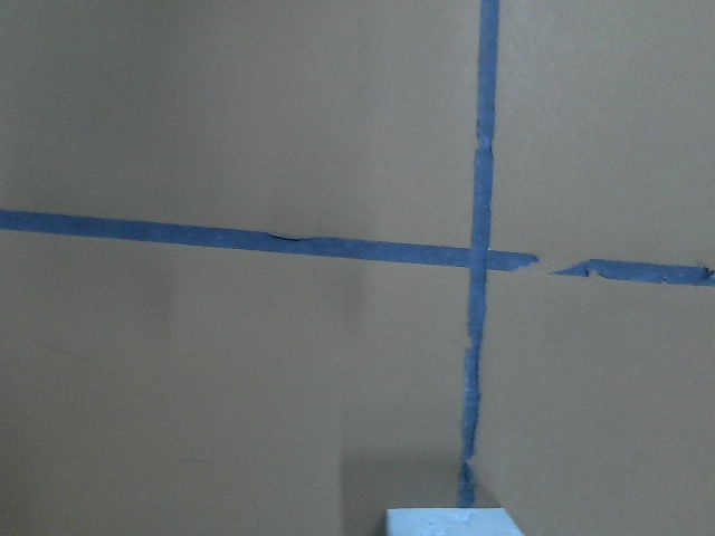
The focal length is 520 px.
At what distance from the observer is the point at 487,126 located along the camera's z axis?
270mm

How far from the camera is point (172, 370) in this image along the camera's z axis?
0.26 metres

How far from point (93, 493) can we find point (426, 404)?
17.3 centimetres

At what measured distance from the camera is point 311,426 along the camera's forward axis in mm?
264

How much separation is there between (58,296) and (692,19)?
1.185 feet

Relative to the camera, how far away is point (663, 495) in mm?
273

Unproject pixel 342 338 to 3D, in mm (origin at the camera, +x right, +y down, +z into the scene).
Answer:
(-8, 35, 265)

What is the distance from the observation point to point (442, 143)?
0.882ft

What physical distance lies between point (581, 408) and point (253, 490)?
0.573ft

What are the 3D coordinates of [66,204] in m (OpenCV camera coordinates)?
(-0.146, -0.033, 0.260)

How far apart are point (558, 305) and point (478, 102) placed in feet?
0.37

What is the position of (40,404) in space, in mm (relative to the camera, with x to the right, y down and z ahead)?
(-159, 67, 259)

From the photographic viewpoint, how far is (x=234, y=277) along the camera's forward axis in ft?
0.86

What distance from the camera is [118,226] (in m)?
0.26

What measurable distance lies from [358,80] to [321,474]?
0.664ft

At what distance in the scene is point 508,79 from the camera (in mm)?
271

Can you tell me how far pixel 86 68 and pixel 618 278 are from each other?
11.55 inches

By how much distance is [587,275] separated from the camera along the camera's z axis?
0.27 meters
